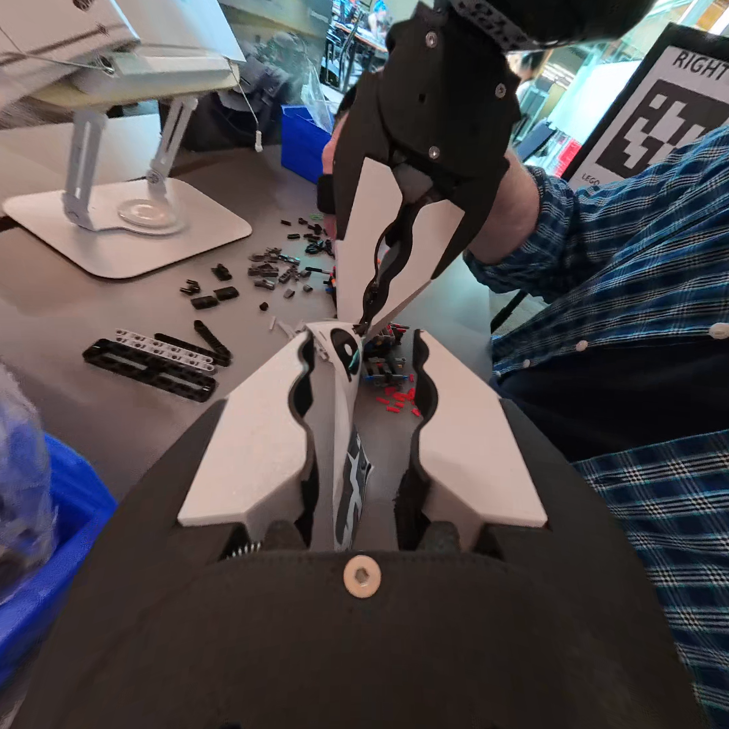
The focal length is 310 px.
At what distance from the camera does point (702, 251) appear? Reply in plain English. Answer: The estimated depth of point (702, 251) from the camera is 230 mm.
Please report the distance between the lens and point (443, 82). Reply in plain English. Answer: Point (443, 82) appears at a camera distance of 142 mm.
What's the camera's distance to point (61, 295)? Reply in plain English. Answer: The scene depth at point (61, 295) is 290 mm.
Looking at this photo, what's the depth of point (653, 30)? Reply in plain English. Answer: The camera is separated from point (653, 30) by 3624 mm.
